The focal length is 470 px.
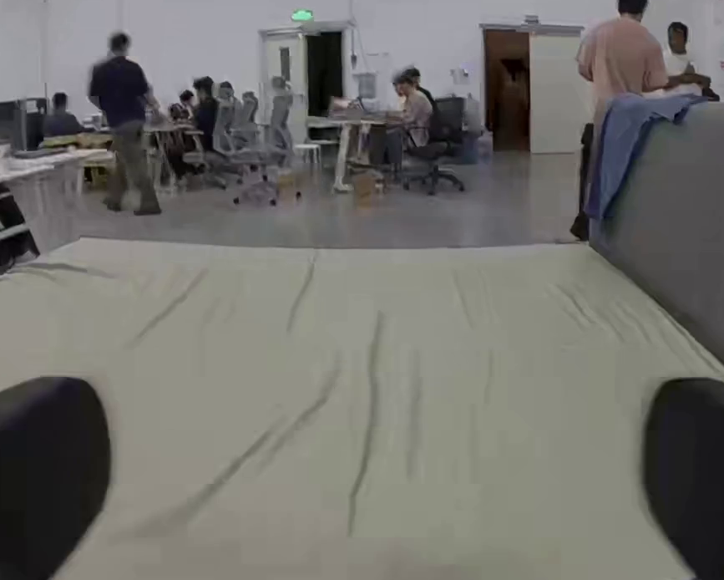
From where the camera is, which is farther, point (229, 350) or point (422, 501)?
point (229, 350)

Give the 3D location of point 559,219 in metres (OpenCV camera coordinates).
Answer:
(1.713, -0.554, 3.875)

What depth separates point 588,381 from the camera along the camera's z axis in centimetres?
84.2

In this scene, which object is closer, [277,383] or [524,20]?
[277,383]

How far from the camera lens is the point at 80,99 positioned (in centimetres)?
725.3

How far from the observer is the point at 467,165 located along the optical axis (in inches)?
242.02

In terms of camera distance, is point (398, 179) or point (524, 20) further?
point (524, 20)

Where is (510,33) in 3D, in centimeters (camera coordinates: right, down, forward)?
(235.0, -387.3, 635.0)

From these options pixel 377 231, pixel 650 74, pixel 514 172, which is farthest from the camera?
pixel 514 172

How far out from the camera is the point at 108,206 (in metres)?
4.45

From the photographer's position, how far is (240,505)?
0.63 m

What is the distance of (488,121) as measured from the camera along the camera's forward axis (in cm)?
695.7

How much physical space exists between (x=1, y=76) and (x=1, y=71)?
103mm

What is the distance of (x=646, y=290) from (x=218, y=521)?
1.11 meters

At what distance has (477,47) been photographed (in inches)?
253.94

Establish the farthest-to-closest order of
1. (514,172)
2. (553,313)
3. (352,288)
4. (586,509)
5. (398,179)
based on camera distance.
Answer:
(514,172) → (398,179) → (352,288) → (553,313) → (586,509)

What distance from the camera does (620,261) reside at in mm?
1278

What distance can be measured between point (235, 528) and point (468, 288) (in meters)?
0.90

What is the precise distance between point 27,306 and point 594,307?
4.967 feet

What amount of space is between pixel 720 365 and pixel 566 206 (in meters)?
3.80

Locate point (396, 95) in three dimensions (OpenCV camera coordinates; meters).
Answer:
(0.529, -2.964, 6.848)

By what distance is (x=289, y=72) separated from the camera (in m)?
6.85

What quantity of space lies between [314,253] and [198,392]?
81.5 centimetres
